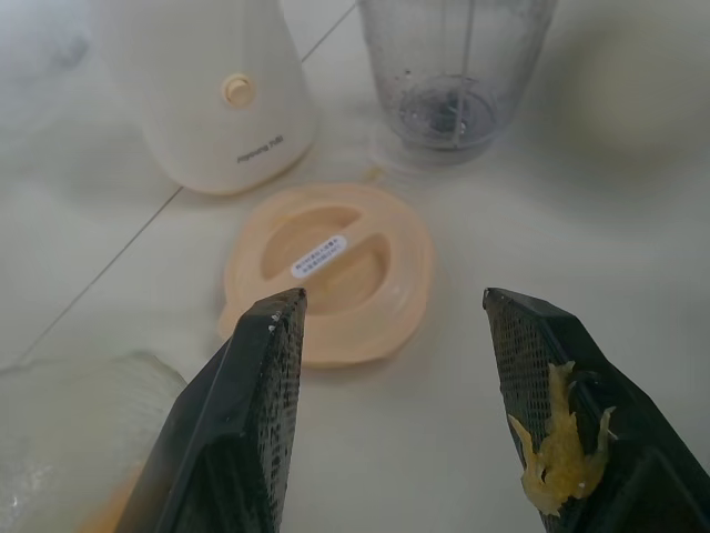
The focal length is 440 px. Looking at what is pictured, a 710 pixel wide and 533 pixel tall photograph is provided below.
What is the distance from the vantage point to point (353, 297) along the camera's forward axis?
0.252m

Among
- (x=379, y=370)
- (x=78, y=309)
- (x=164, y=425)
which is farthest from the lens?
(x=78, y=309)

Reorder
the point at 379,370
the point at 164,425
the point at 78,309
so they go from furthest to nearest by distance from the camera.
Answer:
the point at 78,309, the point at 379,370, the point at 164,425

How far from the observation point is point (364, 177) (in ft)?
1.049

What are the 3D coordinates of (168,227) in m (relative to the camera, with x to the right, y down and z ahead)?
(-0.136, -0.032, 0.325)

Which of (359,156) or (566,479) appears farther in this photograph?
(359,156)

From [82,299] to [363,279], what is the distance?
200mm

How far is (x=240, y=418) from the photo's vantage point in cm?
5.8

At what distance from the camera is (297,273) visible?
242 mm

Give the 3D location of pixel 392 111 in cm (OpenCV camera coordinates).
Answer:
(2.8, -10.9, 29.9)

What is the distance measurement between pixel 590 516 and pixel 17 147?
1.736 feet

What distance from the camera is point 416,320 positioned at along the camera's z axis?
229mm

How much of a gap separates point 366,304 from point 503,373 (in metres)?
0.143

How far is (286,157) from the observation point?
1.118ft

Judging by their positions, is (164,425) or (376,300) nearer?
(164,425)

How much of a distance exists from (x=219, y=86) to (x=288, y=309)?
0.254m

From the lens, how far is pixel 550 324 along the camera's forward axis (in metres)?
0.075

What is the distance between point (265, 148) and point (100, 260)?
0.147 meters

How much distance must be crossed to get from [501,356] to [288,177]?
26.5 cm

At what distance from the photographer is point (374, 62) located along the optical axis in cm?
27.3

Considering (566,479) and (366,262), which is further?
(366,262)

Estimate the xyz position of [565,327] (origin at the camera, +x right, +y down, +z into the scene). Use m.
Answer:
(0.037, 0.010, 0.075)

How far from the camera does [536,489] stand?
0.072m
